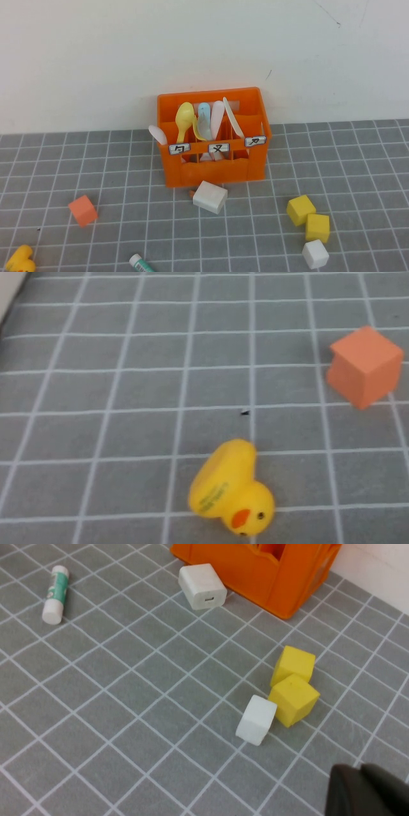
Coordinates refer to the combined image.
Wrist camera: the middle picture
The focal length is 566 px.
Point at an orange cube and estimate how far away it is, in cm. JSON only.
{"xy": [364, 366], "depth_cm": 38.6}
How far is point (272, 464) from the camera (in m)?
0.37
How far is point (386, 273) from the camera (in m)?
0.54
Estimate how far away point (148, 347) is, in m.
0.46
